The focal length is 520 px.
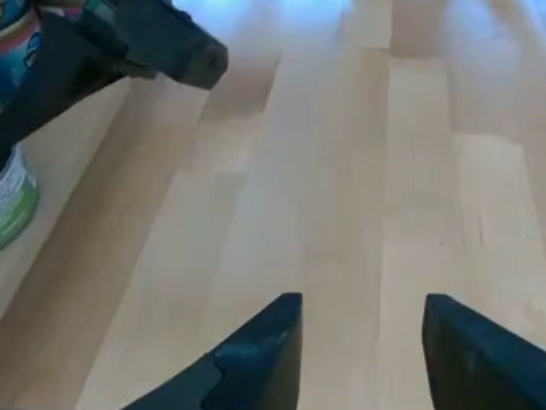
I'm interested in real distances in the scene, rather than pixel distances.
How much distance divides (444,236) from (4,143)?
229 millimetres

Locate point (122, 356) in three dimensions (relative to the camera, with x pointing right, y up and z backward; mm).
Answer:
(-74, -75, -261)

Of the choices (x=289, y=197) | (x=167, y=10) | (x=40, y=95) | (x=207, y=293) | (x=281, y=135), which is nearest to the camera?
(x=167, y=10)

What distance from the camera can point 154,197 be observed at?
337 millimetres

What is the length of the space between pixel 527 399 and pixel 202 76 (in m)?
0.17

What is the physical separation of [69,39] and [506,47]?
1.181 ft

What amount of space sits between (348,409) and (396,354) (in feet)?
0.12

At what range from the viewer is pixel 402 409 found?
22.8cm

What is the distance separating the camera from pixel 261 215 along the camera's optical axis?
12.58 inches

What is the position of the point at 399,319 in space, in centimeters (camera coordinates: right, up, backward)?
(6.5, -5.9, -26.1)

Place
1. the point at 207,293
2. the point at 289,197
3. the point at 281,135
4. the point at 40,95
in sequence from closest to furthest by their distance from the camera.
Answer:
the point at 40,95, the point at 207,293, the point at 289,197, the point at 281,135

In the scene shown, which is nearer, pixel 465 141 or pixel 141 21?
pixel 141 21

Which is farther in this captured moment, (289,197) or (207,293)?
(289,197)

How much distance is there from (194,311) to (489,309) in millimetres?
154

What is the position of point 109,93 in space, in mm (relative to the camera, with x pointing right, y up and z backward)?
(-102, 70, -339)

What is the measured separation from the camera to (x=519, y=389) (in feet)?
0.21

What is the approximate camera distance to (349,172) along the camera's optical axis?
340 millimetres

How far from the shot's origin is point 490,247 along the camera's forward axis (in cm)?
28.7

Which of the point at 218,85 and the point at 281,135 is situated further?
the point at 218,85

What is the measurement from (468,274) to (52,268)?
9.21 inches

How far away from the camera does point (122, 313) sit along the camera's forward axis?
0.913 ft

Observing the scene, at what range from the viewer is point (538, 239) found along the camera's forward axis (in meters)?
0.29

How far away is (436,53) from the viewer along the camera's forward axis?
0.43m
